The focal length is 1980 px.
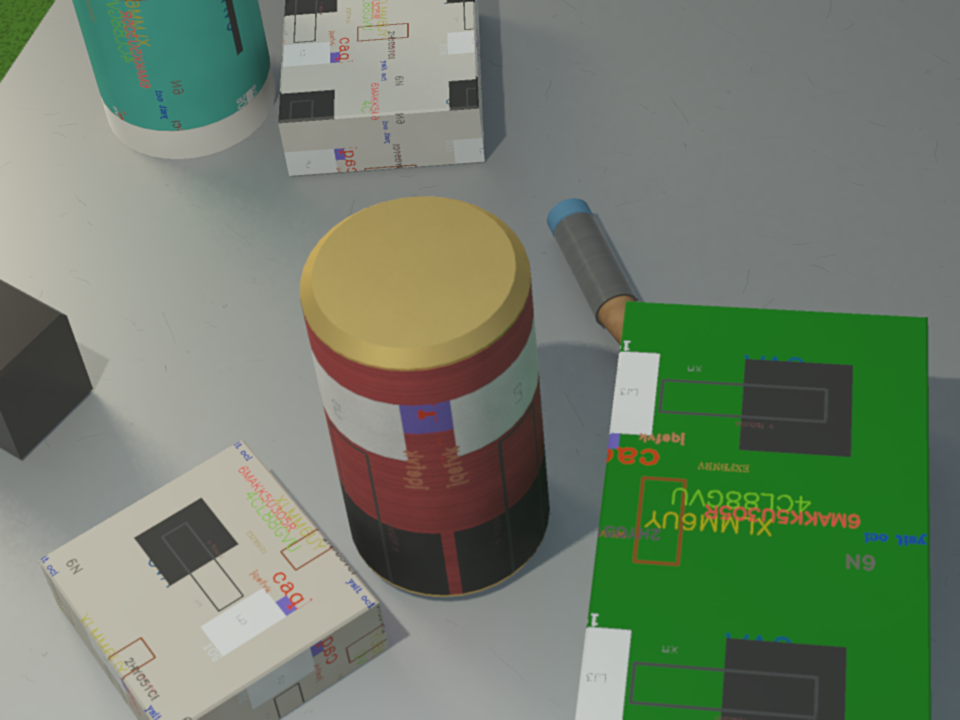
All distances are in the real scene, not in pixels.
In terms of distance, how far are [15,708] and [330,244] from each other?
0.182 metres

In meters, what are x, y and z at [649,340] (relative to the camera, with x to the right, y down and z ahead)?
(0.053, -0.006, 0.623)

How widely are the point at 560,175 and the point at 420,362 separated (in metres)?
0.227

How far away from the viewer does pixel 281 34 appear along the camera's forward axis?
816 millimetres

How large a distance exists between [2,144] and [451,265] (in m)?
0.296

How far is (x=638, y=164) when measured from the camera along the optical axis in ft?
2.467

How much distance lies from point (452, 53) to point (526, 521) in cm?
21.8

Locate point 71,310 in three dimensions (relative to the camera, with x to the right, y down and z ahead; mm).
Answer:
(-150, -18, 725)

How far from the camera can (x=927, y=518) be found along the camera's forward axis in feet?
1.879

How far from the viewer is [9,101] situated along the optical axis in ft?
2.630

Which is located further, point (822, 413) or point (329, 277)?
point (822, 413)

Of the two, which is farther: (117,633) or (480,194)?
(480,194)

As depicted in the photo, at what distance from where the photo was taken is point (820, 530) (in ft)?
1.879

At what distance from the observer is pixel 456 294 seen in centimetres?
55.2

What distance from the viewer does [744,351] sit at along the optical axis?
0.618 m

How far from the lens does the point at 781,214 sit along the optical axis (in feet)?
2.394

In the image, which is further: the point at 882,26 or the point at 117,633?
the point at 882,26
